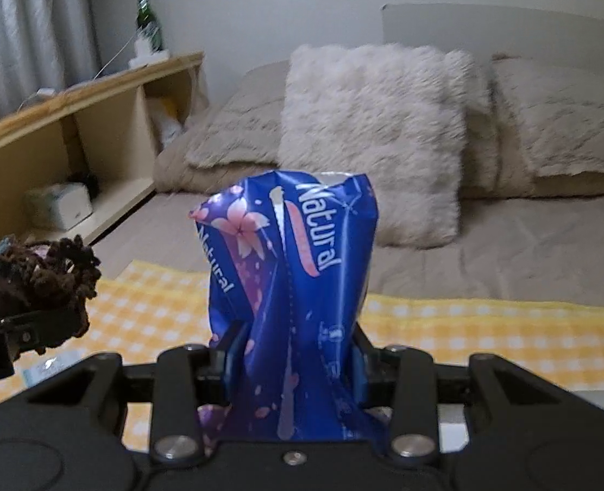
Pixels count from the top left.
Comparing pixel (41, 369) and pixel (560, 195), the smaller distance from the camera belongs to pixel (41, 369).
In this image, the depth of pixel (372, 124) is roughly 0.686 m.
Of pixel (431, 138) and pixel (327, 270), the lower depth value goes to pixel (327, 270).
distance from pixel (372, 124) to pixel (431, 138) is roughly 0.107 m
Looking through the camera, pixel (599, 224) is about 0.668 m away.
A string stretched from pixel (436, 159) to pixel (599, 224) would measure 0.394 m.
